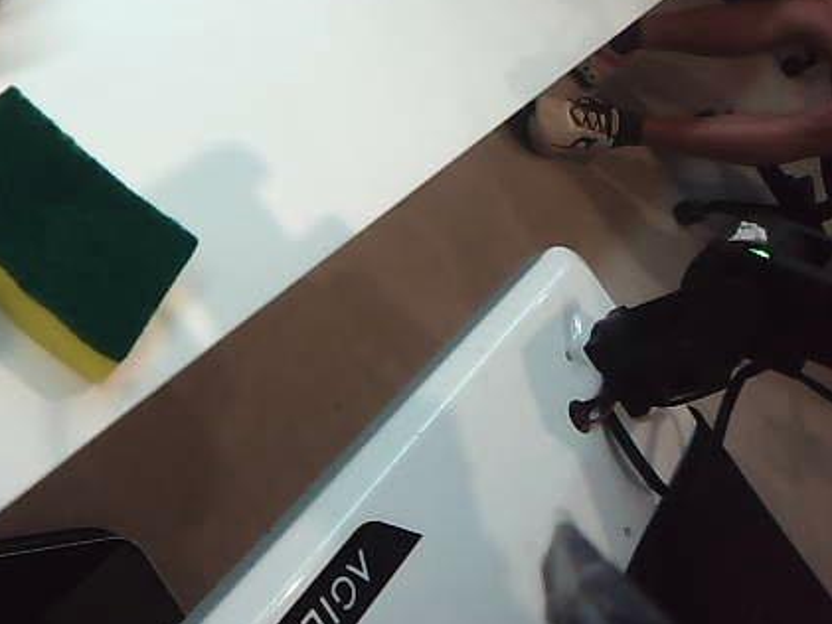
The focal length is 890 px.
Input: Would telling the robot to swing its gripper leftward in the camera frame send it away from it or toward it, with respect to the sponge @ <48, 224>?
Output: Toward it.
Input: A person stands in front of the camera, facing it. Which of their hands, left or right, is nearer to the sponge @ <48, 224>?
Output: Right.
